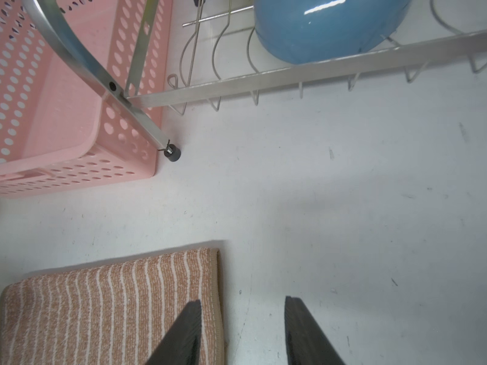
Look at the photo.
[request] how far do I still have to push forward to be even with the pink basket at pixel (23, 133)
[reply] 23.9 centimetres
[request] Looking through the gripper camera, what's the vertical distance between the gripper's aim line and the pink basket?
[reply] up 1.9 centimetres
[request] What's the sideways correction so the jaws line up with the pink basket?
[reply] left 29.5 centimetres
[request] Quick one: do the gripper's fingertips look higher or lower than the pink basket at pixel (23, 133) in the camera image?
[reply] lower
